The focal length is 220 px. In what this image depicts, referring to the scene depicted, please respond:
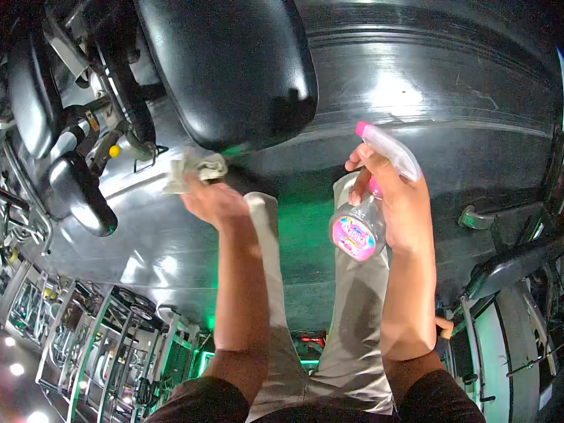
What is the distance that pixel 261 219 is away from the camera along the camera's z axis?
0.773 metres

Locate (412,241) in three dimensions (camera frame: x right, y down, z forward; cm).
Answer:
(13.6, 2.9, 19.5)

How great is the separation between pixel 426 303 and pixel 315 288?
1.288 metres

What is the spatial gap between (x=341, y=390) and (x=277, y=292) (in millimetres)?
336

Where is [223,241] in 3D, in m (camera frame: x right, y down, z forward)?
(-0.092, 0.047, 0.329)

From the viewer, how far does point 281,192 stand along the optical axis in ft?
3.075

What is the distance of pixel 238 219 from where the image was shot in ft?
1.097

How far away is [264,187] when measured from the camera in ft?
3.017

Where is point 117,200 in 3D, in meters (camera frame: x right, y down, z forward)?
(-1.035, -0.087, 1.078)

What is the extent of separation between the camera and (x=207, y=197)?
1.099 feet

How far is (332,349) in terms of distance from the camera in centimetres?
43.9

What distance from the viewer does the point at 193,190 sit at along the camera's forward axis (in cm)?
34.2

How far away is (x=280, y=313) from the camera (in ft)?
1.838

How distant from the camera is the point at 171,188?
358mm
